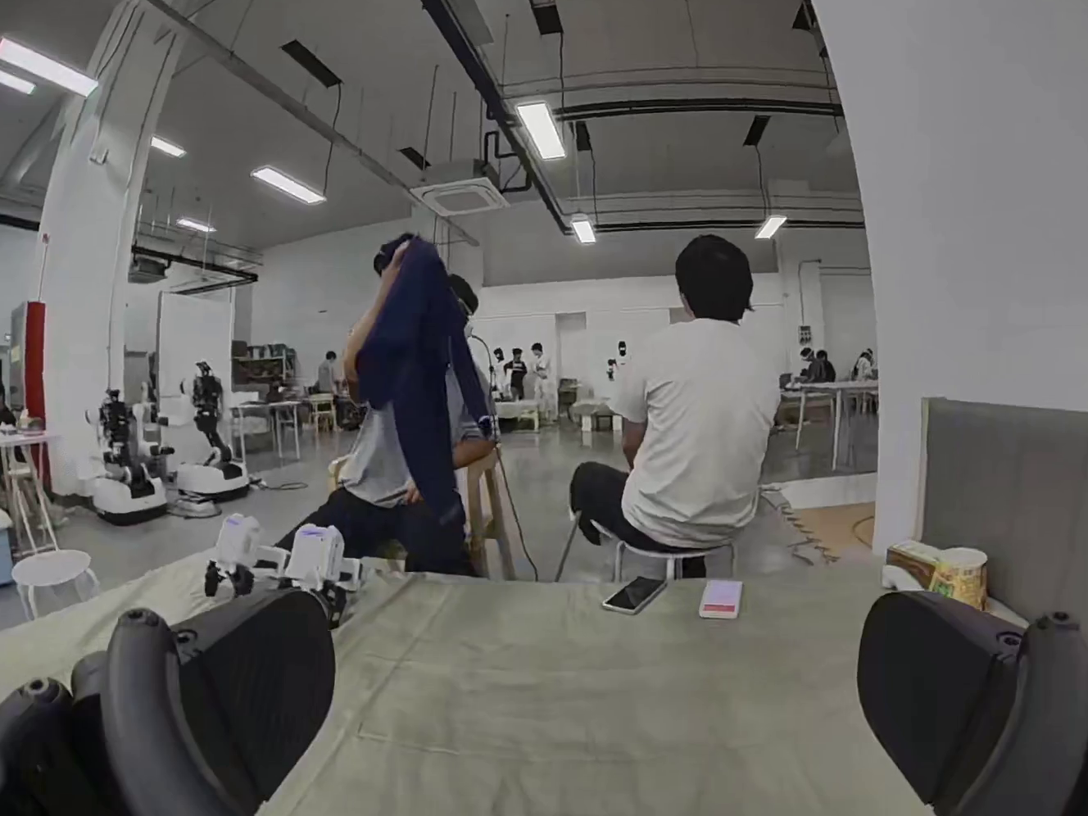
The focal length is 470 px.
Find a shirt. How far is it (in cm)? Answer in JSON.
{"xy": [703, 395], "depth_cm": 110.8}
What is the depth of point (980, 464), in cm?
72.1
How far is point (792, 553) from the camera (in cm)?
214.6
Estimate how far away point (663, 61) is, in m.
5.52
